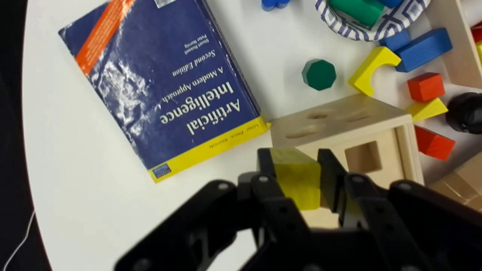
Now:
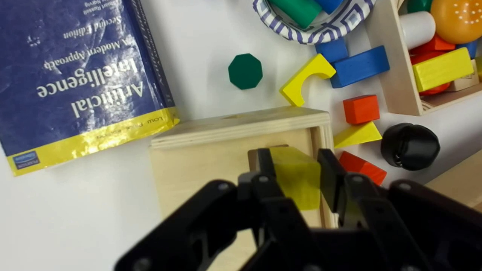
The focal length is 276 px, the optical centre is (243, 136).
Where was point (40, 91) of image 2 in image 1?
[163, 119]
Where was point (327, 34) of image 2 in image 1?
[391, 29]
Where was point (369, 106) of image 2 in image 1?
[434, 85]
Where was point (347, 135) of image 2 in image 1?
[415, 112]
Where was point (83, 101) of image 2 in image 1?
[195, 121]
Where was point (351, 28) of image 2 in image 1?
[413, 19]
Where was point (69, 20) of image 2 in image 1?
[174, 61]
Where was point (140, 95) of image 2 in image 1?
[238, 109]
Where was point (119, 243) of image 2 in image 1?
hidden
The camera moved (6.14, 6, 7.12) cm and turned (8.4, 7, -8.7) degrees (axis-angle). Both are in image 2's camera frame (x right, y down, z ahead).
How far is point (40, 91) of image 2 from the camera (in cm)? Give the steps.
Same point in image 1: (163, 119)
Lens distortion: small
With the camera's turn undone = (163, 119) rotated by (-8.4, -7, 8.7) degrees = (126, 144)
Disparity in x = 126 - 40 = 86 px
Pixels from centre = 126 - 243 = -117 px
Depth = (focal length * move right - pixels from centre * move ahead) / disparity = (276 * 6.14 - (-117) * 7.12) / 86 = (1694.64 - (-833.04)) / 86 = 2527.68 / 86 = 29.4 cm
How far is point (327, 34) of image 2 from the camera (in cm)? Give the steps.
Same point in image 1: (391, 29)
Lens distortion: small
With the camera's turn undone = (391, 29) rotated by (-8.4, -7, 8.7) degrees = (356, 96)
Disparity in y = 96 - 34 = 62 px
Pixels from centre = 96 - 136 = -40 px
Depth = (focal length * move down - pixels from centre * move ahead) / disparity = (276 * 6 - (-40) * 7.12) / 62 = (1656 - (-284.8)) / 62 = 1940.8 / 62 = 31.3 cm
